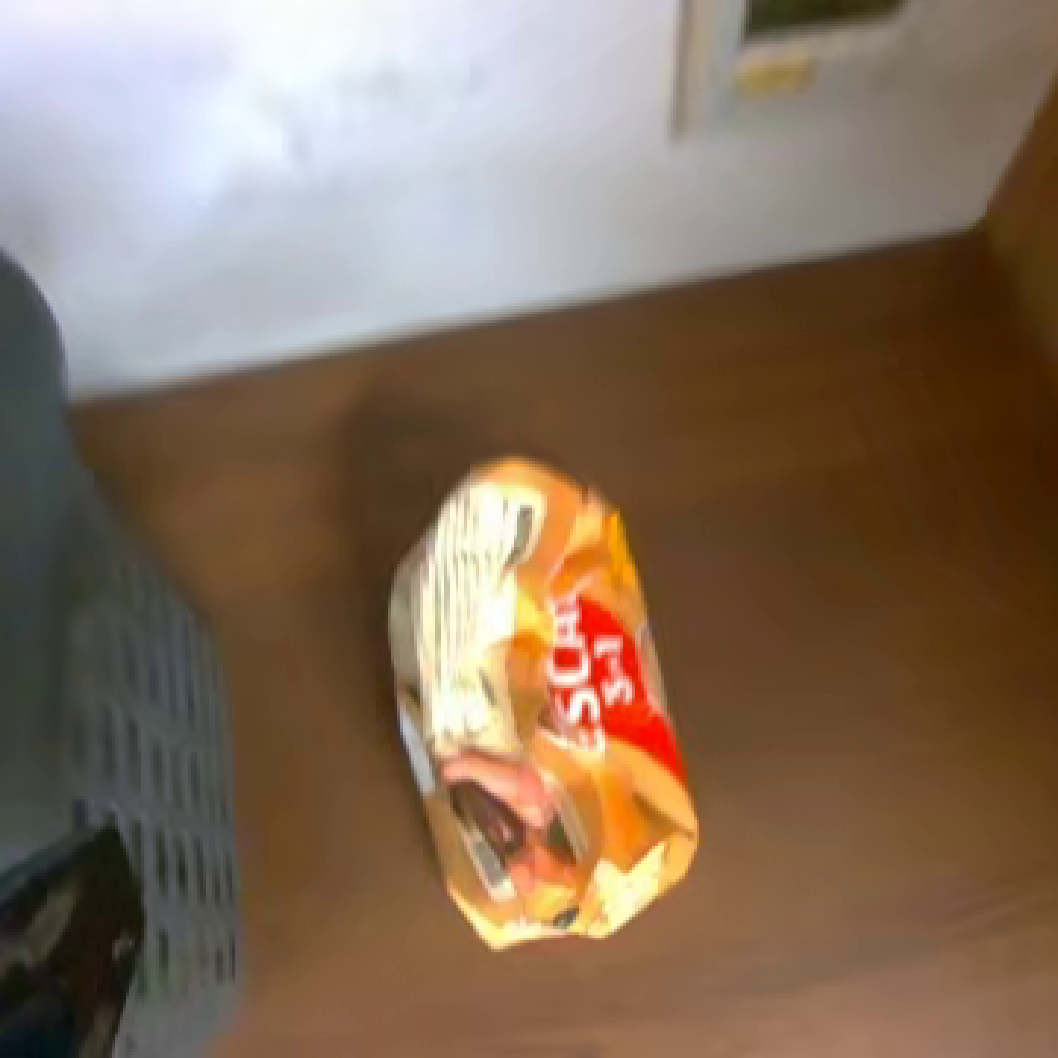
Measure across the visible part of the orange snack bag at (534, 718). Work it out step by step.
True span ≈ 19.0 cm
Edges: (474, 471), (588, 936)
Apparent span = √((588 - 474)² + (936 - 471)²) = 479 px
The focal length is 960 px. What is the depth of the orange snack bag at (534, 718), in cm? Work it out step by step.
Distance = focal length · true span / apparent span = 960 · 19.0 / 479 = 38.1 cm
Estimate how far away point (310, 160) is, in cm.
46.1
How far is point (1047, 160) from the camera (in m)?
0.574
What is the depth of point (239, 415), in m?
0.581
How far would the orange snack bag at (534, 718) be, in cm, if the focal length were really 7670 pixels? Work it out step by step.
Distance = focal length · true span / apparent span = 7670 · 19.0 / 479 = 304.2 cm
